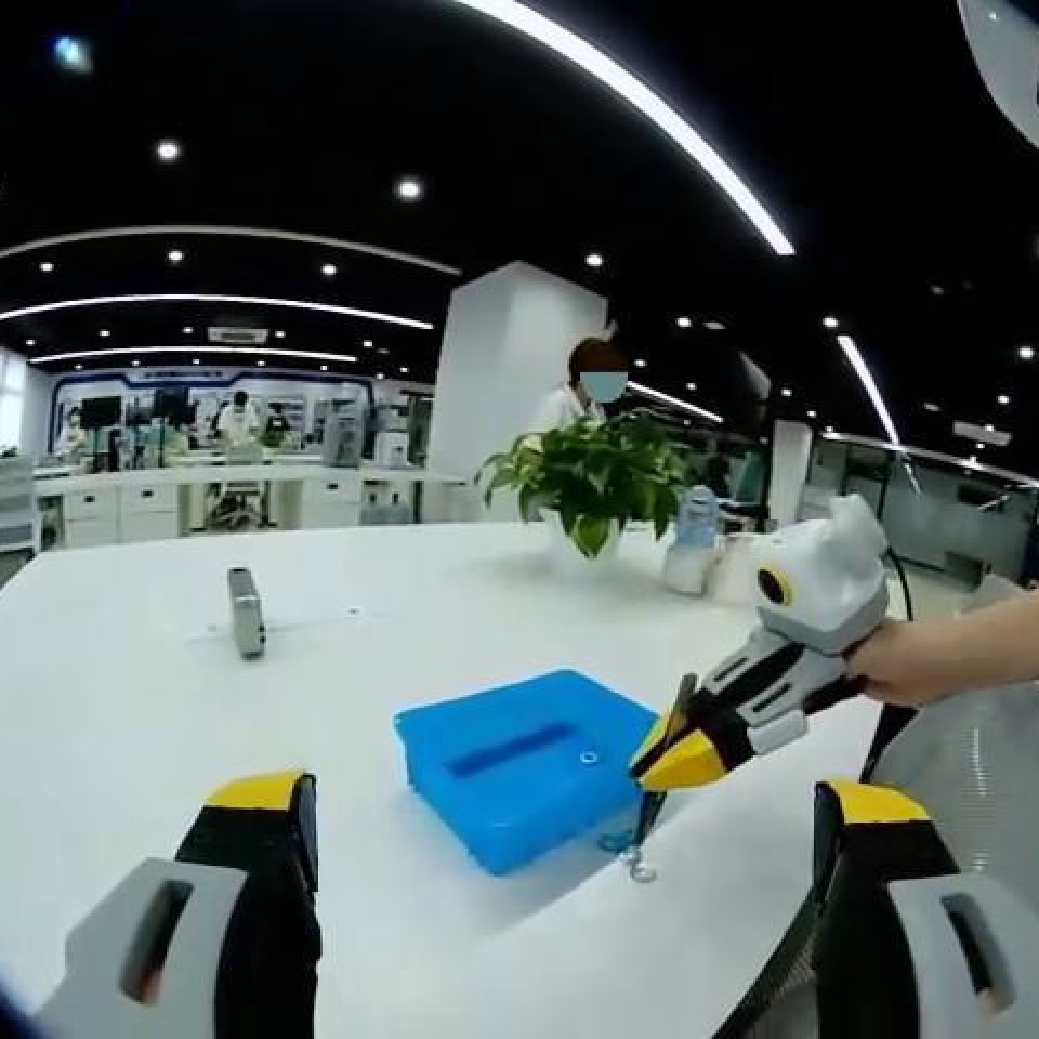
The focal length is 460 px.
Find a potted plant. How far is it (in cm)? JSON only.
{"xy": [596, 477], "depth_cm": 73.9}
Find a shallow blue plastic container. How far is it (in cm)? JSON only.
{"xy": [518, 767], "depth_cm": 32.0}
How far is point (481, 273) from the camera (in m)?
3.239
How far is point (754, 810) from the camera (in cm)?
29.0
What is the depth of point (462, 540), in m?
1.068
